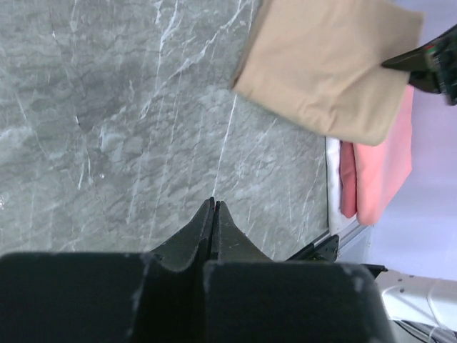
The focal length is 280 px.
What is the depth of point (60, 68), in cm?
22.2
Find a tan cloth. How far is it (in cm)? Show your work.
Pixel: (313, 56)
Edges: (250, 34), (406, 83)
Apparent size = √((406 - 250)² + (83 - 34)²) = 164 px
Actual size ≈ 20.8 cm
Distance = focal length × actual size / apparent size = 280 × 20.8 / 164 = 35.5 cm
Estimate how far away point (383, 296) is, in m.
0.418
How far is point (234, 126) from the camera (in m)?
0.355
